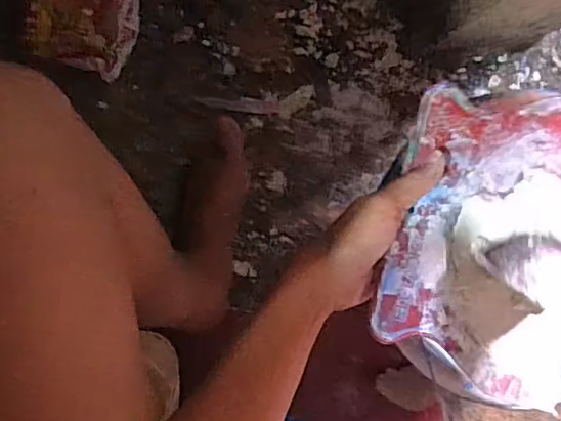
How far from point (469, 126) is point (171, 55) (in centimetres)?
34.2

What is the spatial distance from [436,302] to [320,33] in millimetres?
357

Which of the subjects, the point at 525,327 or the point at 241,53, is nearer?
the point at 525,327

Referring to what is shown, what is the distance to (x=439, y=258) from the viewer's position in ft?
1.329

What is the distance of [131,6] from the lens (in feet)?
1.949

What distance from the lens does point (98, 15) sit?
0.565 metres

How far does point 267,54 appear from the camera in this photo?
639 mm

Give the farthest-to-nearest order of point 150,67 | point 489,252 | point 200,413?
point 150,67 → point 489,252 → point 200,413

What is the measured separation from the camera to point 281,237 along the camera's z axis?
628 millimetres

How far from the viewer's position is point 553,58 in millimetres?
686

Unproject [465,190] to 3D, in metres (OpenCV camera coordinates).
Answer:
(0.125, -0.014, 0.412)

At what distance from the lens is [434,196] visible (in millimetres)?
409

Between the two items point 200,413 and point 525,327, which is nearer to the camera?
point 200,413

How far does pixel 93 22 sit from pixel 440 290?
0.415 m

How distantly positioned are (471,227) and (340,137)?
26.4 cm

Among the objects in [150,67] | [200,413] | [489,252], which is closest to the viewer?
[200,413]

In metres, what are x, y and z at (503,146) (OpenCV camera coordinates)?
(0.152, -0.044, 0.419)

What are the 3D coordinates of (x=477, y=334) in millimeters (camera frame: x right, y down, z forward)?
(133, 85, 410)

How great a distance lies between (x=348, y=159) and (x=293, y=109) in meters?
0.081

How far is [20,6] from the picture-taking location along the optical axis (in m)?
0.533

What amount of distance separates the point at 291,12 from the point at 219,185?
8.15 inches

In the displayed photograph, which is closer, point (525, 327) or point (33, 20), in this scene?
point (525, 327)

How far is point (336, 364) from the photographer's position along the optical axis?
0.633 m
